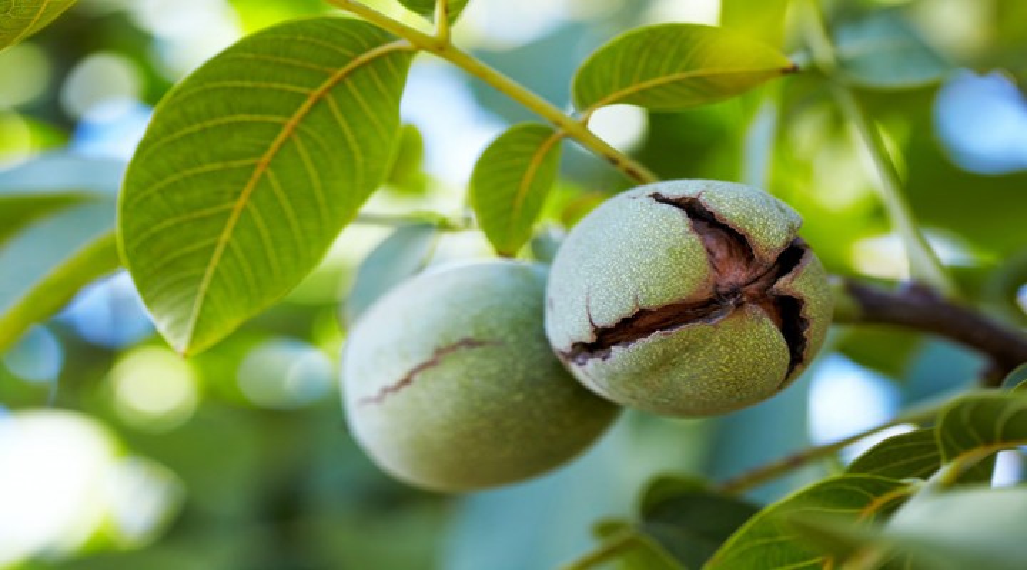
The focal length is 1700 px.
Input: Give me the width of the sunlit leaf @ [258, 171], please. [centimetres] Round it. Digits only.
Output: 4
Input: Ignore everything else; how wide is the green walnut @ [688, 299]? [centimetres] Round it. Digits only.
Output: 5
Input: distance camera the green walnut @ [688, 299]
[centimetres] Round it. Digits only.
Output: 28
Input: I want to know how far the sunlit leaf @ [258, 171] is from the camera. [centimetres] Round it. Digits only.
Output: 31
